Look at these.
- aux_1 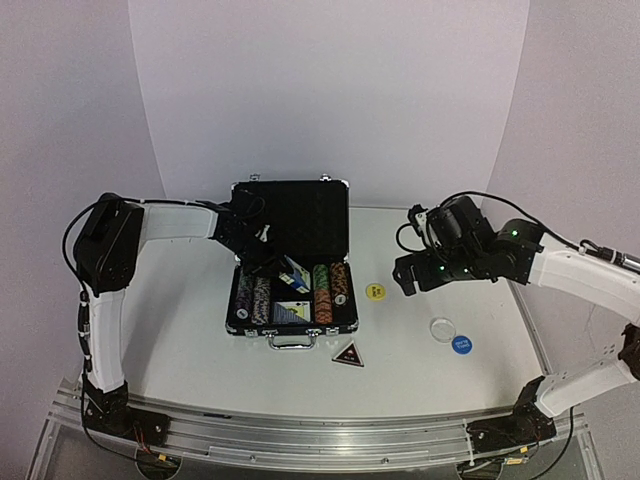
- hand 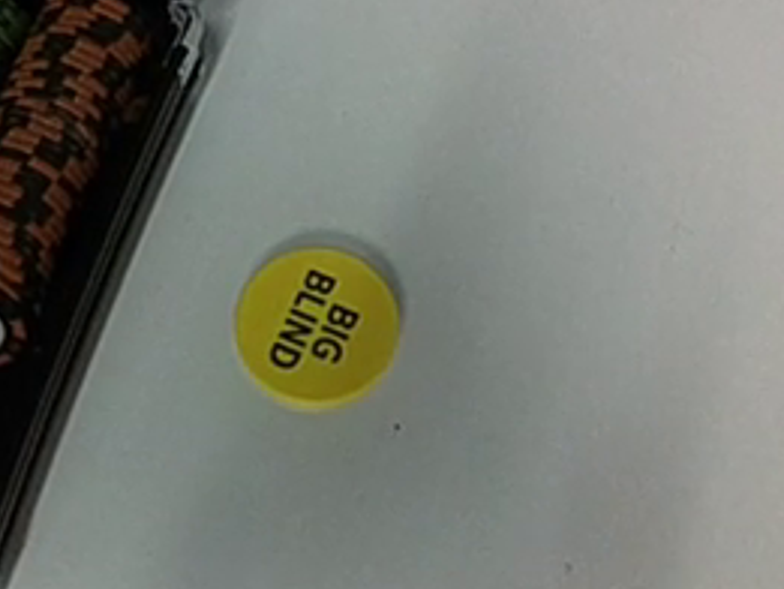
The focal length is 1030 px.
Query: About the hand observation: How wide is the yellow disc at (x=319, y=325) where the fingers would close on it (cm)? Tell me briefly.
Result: The width of the yellow disc at (x=319, y=325) is 4.9 cm.
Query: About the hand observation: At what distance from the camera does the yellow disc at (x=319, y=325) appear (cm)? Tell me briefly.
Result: Looking through the camera, the yellow disc at (x=319, y=325) is about 31.4 cm away.
